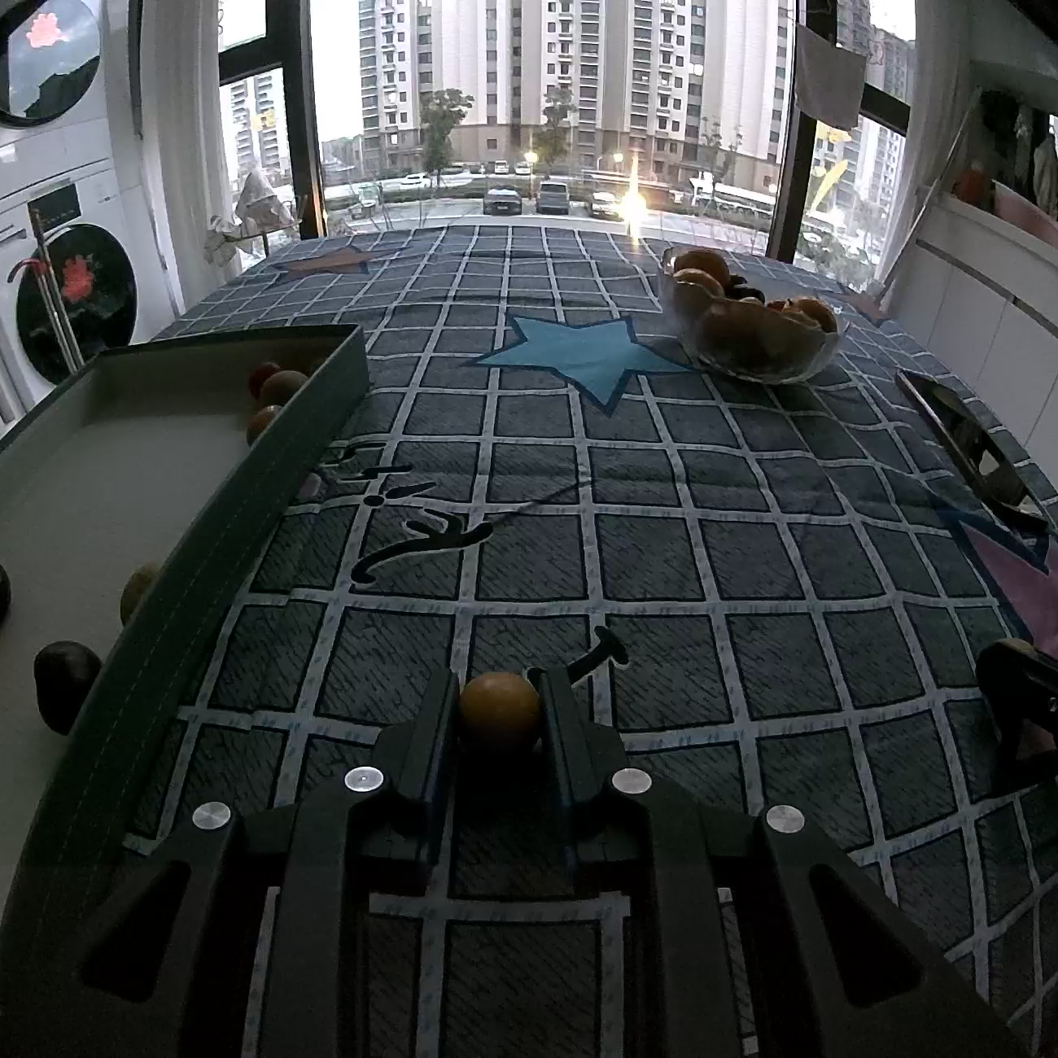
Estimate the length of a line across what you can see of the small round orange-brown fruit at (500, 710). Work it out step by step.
Real size ~ 1.8 cm
Opposite edges: (500, 672), (500, 751)
Size in the image = 751 - 672 = 79 px
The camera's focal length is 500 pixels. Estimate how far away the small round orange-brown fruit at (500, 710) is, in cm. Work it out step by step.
Distance = focal length * real size / size in the image = 500 * 1.8 / 79 = 11.4 cm
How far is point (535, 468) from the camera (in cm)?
19.4
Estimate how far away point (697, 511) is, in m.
0.18
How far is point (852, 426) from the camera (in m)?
0.23
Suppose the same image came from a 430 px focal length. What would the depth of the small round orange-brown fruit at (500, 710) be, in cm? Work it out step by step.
Distance = focal length * real size / size in the image = 430 * 1.8 / 79 = 9.8 cm
